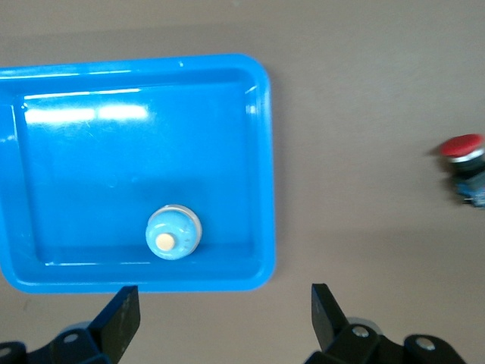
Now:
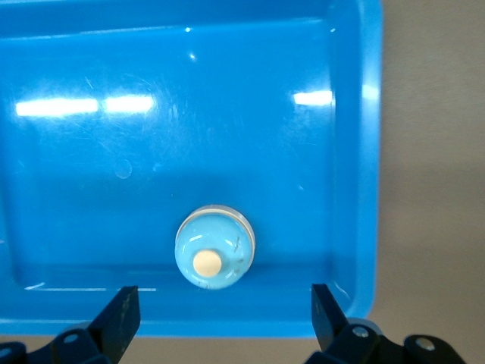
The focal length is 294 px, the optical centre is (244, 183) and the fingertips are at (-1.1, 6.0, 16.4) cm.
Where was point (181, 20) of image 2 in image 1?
[151, 82]
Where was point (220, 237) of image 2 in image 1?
[174, 225]
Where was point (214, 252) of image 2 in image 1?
[169, 235]
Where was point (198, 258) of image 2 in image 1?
[159, 239]
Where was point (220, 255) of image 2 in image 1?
[173, 237]
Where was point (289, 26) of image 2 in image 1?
[218, 88]
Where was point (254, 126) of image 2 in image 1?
[198, 150]
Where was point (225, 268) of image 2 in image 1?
[177, 245]
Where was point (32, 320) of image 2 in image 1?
[51, 284]
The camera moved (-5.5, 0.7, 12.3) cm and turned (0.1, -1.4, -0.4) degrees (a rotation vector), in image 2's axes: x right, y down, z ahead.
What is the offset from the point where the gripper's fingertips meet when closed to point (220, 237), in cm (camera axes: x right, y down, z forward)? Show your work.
Same point in image 1: (174, 225)
Lens distortion: small
Without the rotation = (174, 225) rotated by (-0.1, 1.4, 0.4) degrees = (181, 225)
Parallax in x = 181 - 220 = -39 px
Pixels from centre = 181 - 244 = -63 px
Depth = (focal length * move right - pixels from centre * move ahead) / parallax = (294 * (-5.5) - (-63) * 12.3) / (-39) = (-1617 - (-774.9)) / (-39) = -842.1 / (-39) = 21.6 cm
Right of the camera = (x - centre x) * depth / focal length = (220 - 244) * 21.6 / 294 = -1.8 cm
Down from the camera = (y - centre y) * depth / focal length = (237 - 183) * 21.6 / 294 = 4.0 cm
Offset = (right, down, depth) - fingertips = (-1.8, 4.0, 21.6) - (-1.1, 6.0, 16.4) = (-0.7, -2.0, 5.2) cm
Would the fingertips close on that exact spot? no
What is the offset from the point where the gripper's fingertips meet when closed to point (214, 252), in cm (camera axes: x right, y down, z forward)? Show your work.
Same point in image 1: (169, 235)
Lens distortion: small
Without the rotation = (169, 235) rotated by (-0.1, 1.4, 0.4) degrees = (176, 235)
Parallax in x = 176 - 214 = -38 px
Pixels from centre = 176 - 244 = -68 px
Depth = (focal length * move right - pixels from centre * move ahead) / parallax = (294 * (-5.5) - (-68) * 12.3) / (-38) = (-1617 - (-836.4)) / (-38) = -780.6 / (-38) = 20.5 cm
Right of the camera = (x - centre x) * depth / focal length = (214 - 244) * 20.5 / 294 = -2.1 cm
Down from the camera = (y - centre y) * depth / focal length = (252 - 183) * 20.5 / 294 = 4.8 cm
Offset = (right, down, depth) - fingertips = (-2.1, 4.8, 20.5) - (-1.1, 6.0, 16.4) = (-1.0, -1.2, 4.1) cm
Would the fingertips close on that exact spot? no
